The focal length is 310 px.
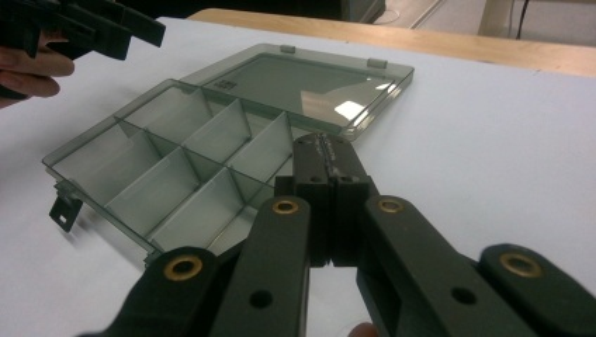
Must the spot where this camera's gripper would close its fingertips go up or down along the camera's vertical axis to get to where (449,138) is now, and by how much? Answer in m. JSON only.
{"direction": "up", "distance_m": 0.031}

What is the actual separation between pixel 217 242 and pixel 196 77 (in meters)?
0.247

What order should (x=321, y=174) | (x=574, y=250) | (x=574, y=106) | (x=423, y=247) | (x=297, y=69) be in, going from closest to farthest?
(x=423, y=247)
(x=321, y=174)
(x=574, y=250)
(x=574, y=106)
(x=297, y=69)

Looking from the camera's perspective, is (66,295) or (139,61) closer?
(66,295)

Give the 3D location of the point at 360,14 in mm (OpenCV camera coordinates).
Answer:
(371, -904, 1789)

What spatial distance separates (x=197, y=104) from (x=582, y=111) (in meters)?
0.319

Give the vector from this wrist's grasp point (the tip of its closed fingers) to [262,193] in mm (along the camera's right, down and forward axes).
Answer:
(-31, 9, 81)

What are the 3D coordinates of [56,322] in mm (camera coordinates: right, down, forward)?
(-148, 95, 187)

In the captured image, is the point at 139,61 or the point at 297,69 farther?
the point at 139,61

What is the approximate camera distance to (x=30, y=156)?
31.9cm

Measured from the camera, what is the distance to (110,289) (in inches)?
7.76

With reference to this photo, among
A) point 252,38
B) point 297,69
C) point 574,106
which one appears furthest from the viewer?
point 252,38

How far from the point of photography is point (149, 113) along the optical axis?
278 millimetres

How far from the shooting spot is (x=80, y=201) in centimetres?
22.0

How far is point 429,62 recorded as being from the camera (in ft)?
1.069

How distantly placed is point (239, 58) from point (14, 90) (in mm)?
231

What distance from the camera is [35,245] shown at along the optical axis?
0.233 m

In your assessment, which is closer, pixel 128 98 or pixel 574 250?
pixel 574 250

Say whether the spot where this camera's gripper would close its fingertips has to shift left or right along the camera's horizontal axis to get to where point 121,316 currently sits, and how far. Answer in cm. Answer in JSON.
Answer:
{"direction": "left", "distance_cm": 3.6}

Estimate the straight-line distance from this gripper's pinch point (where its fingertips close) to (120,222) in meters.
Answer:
0.132

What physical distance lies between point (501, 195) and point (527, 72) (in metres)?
0.162

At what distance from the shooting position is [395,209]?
0.074m

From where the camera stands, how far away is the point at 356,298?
0.170 m

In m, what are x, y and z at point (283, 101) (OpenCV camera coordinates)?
(-0.015, -0.068, 0.314)

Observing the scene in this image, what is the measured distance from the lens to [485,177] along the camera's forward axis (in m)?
0.212

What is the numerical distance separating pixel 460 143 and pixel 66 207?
0.303 metres

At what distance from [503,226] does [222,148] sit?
0.205m
